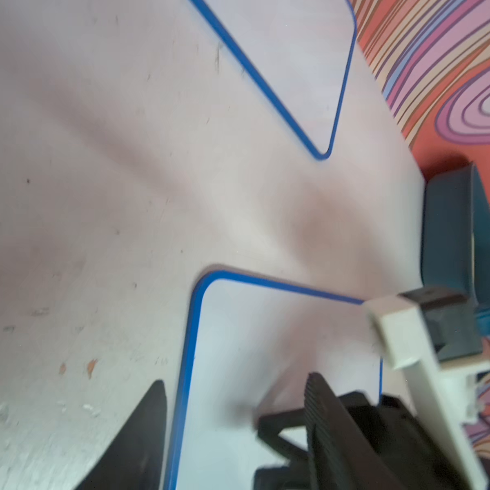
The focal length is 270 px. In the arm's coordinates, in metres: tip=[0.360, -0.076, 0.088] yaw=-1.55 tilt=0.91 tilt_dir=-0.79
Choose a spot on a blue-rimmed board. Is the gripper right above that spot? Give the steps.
Blue-rimmed board: at (267, 330)
Where the gripper would land: (137, 353)
Error right in the image ≈ 0.105 m
Error up in the image ≈ -0.002 m
Image right, in the arm's axes = (cos(yaw), sin(yaw)) = (cos(-1.55), sin(-1.55)) = (0.021, -1.000)
Image up, in the arm's axes = (-sin(yaw), cos(yaw)) = (1.000, 0.021)
Move = error right · image right + error up · image up = 0.105 · (0.021, -1.000) + (-0.002) · (1.000, 0.021) = (0.000, -0.105) m
Goal = tip + move = (0.360, -0.076) + (0.000, -0.105) = (0.360, -0.181) m
Distance to move = √(0.000² + (-0.105)²) = 0.105 m
Lined up (within 0.02 m)? 0.105 ≥ 0.02, so no
